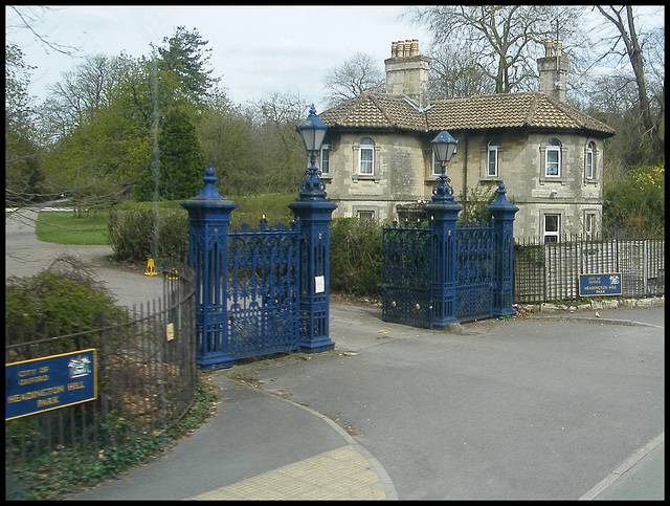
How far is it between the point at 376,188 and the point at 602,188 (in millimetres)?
10189

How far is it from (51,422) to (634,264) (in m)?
17.3

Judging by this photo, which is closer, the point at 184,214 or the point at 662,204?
the point at 184,214

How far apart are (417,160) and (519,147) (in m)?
4.42

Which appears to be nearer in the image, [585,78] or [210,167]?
[210,167]

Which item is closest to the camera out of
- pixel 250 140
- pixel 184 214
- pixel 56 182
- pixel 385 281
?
pixel 56 182

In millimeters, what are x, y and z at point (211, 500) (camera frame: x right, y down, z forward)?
(-938, 1885, 5617)

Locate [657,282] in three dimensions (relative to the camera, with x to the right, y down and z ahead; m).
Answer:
(8.81, 0.80, 20.09)

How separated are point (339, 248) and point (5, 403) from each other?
48.3ft

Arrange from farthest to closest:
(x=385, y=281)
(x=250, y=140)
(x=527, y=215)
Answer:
(x=250, y=140)
(x=527, y=215)
(x=385, y=281)

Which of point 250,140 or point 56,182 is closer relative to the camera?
point 56,182

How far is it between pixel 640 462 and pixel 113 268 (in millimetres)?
19944

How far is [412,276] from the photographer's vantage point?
15242mm

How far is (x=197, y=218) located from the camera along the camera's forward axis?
10133 mm

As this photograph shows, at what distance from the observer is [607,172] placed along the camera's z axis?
4131 centimetres

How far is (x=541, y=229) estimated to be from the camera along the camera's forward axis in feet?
98.6

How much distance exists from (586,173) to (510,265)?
16023mm

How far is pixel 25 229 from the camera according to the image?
9281 mm

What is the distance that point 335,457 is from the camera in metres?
6.80

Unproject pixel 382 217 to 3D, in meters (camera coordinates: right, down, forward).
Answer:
(1.98, -1.48, 30.67)

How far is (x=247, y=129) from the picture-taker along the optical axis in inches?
1612

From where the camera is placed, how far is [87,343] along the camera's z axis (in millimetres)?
6148

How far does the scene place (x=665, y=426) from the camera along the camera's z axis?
8094 millimetres
